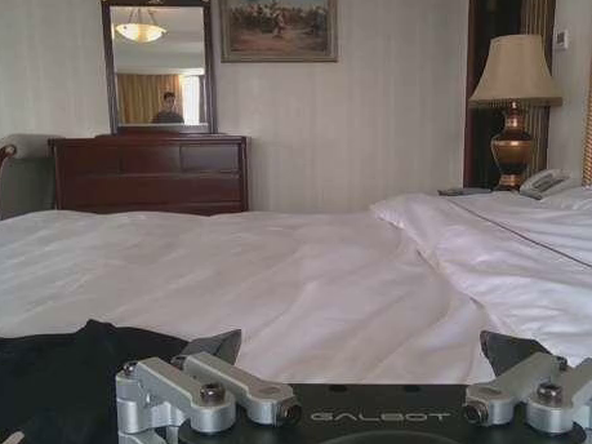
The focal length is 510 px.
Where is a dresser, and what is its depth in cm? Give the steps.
Location: (165, 172)
Opposite edges: (56, 171), (246, 175)
Apparent size = sqrt((246 - 56)^2 + (175 - 171)^2) = 190 px
Actual size ≈ 113.0 cm
Depth = focal length * actual size / apparent size = 510 * 113.0 / 190 = 303.3 cm
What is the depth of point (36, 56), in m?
3.328
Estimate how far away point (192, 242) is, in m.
1.171
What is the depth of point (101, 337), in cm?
59.1
